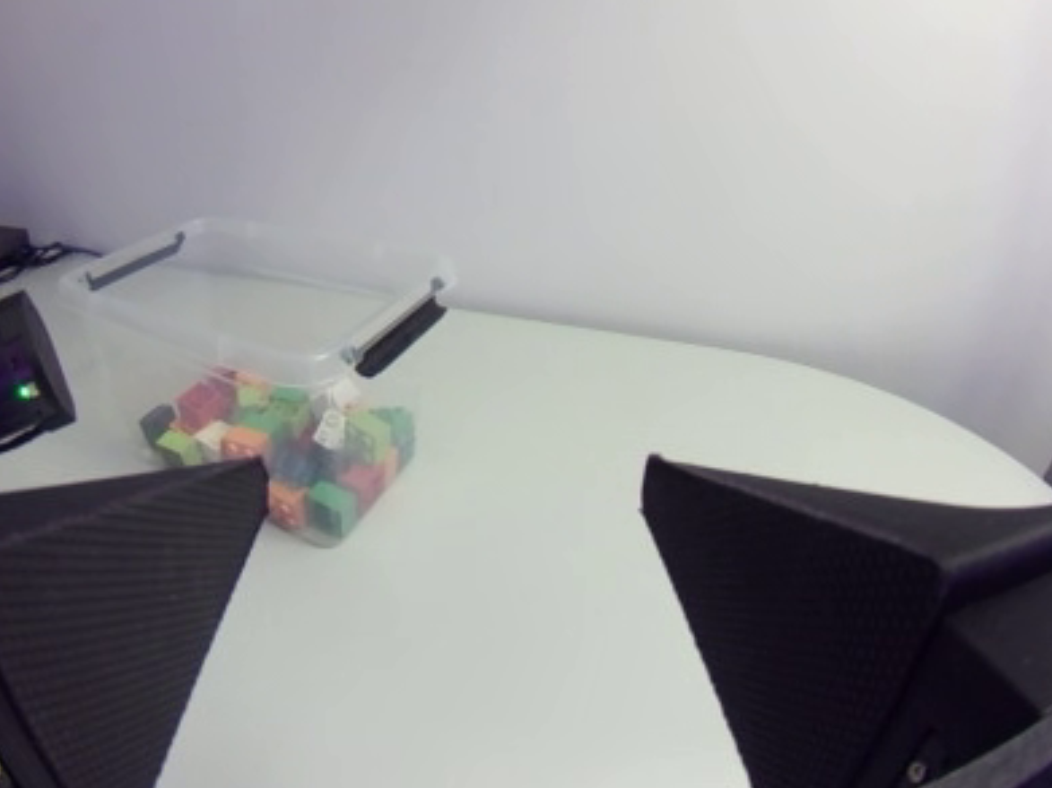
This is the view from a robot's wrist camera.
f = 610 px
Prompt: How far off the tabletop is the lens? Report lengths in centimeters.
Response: 34.1 centimetres.

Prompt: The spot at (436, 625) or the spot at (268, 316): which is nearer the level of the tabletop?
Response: The spot at (436, 625).

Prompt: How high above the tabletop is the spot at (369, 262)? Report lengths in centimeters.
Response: 16.3 centimetres.

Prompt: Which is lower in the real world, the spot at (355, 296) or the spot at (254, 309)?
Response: The spot at (254, 309).

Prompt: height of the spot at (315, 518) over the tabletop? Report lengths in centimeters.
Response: 2.9 centimetres.

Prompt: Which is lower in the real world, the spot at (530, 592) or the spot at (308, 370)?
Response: The spot at (530, 592).

